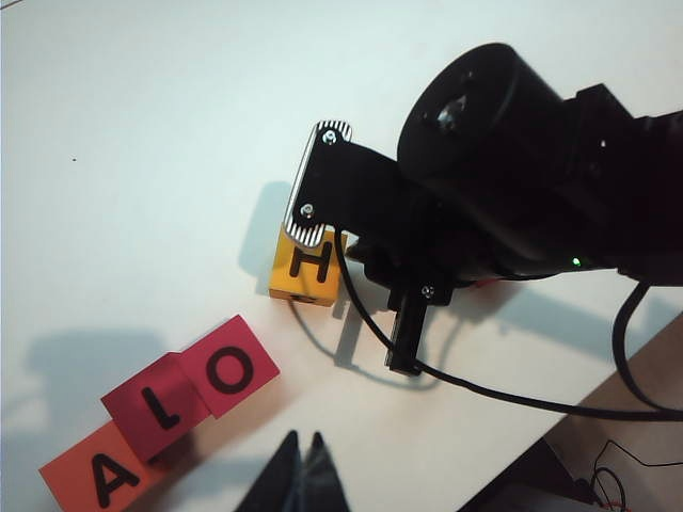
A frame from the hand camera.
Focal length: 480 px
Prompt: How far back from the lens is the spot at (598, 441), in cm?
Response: 105.6 cm from the camera.

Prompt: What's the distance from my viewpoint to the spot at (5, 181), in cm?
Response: Roughly 38.7 cm from the viewpoint.

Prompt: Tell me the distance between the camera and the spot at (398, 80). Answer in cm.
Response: Around 44.9 cm.

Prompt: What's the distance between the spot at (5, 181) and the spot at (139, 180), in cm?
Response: It comes to 10.2 cm.

